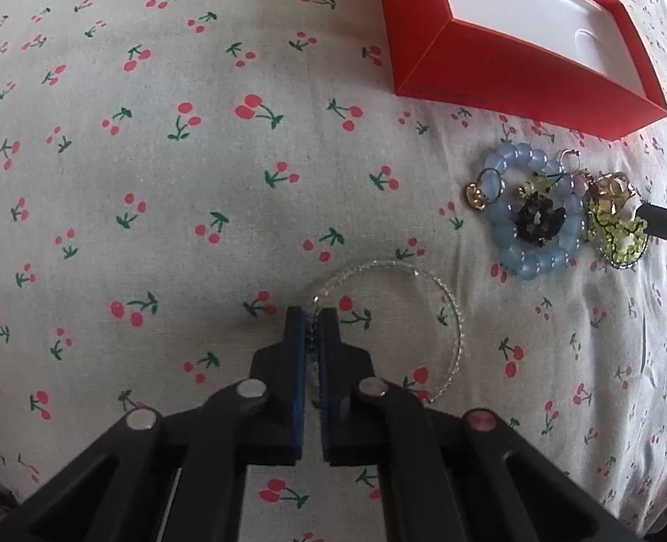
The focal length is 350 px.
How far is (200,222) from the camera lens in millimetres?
121

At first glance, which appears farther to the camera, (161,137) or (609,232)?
(609,232)

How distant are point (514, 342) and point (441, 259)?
5.4 centimetres

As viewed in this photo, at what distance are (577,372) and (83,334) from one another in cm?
23.0

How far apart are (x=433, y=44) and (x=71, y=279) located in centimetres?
16.5

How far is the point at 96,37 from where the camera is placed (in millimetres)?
115

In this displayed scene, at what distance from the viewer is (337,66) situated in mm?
137

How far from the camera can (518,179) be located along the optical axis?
156mm

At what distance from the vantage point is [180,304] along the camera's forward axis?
0.388 ft

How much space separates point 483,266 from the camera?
0.479 ft

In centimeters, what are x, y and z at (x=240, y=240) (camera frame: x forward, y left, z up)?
(12.3, 3.3, 1.1)

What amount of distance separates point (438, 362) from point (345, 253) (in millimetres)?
59

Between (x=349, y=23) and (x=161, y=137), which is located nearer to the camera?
(x=161, y=137)

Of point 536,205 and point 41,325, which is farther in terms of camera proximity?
point 536,205

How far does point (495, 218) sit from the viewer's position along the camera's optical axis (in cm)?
14.9

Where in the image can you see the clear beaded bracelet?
(446, 306)

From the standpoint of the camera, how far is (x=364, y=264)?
13.3cm

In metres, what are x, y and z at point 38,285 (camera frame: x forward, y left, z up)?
(0.107, 0.118, -0.010)
